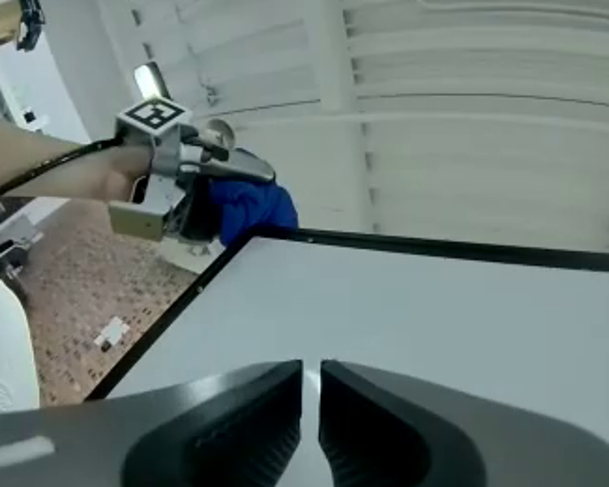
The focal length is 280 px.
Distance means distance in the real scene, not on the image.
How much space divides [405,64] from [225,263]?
4.418 feet

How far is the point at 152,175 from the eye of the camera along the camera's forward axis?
0.302 m

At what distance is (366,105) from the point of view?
54.91 inches

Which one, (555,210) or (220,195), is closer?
(220,195)

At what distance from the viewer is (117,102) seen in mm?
2144

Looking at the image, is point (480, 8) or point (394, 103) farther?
point (394, 103)

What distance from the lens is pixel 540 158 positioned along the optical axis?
1073mm

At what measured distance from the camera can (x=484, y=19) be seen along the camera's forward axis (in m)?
0.866

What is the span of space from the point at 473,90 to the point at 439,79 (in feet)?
0.549

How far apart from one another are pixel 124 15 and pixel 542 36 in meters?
2.738

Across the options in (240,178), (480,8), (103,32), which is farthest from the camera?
(103,32)

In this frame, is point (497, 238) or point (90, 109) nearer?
point (497, 238)

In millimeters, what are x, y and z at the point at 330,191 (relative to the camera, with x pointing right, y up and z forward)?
(172, 340, 1840)

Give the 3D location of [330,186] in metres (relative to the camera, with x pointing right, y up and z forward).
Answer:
(0.169, 0.371, 1.809)

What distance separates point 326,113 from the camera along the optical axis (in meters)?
1.423

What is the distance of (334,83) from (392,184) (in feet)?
2.178

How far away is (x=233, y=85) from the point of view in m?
1.698

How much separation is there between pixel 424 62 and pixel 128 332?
2876 mm

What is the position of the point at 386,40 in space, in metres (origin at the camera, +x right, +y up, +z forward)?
(0.390, 0.970, 1.134)

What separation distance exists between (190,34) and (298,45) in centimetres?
86.4

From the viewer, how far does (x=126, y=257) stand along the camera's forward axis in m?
3.045

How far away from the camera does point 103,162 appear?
0.919 feet

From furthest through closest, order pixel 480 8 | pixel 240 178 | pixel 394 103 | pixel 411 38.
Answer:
1. pixel 394 103
2. pixel 411 38
3. pixel 480 8
4. pixel 240 178
